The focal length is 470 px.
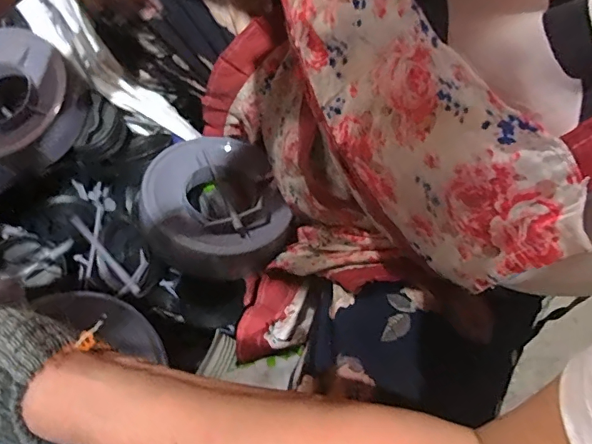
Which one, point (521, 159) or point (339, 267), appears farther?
point (339, 267)

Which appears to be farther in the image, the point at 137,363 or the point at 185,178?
the point at 185,178

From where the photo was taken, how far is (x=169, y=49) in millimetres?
475

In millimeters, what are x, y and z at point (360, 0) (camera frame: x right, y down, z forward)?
(25, -90, 197)

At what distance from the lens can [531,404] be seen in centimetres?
22.1

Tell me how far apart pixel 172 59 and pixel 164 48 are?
0.013 metres

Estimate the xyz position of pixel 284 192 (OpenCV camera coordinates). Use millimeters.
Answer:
(-13, -27, 448)

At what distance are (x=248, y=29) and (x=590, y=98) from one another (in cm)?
34.8

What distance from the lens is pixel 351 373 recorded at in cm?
30.8

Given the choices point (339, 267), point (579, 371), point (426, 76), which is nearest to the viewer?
point (579, 371)

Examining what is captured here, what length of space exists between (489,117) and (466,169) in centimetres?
2.4

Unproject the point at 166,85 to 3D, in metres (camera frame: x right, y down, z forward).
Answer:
(-0.159, -0.165, 0.561)

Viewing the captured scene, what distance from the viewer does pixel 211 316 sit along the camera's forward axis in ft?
1.528

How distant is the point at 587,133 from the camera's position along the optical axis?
0.531 feet

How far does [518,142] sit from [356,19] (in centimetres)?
8.4

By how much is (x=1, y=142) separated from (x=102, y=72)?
13.4 cm

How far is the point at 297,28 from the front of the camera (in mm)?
265

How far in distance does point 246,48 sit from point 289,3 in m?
0.197

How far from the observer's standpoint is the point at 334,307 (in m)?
0.375

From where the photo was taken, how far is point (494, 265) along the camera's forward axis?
225mm

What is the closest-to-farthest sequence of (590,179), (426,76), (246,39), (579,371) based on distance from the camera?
(590,179) < (579,371) < (426,76) < (246,39)

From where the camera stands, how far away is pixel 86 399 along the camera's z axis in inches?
7.49

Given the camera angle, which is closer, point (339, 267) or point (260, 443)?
point (260, 443)
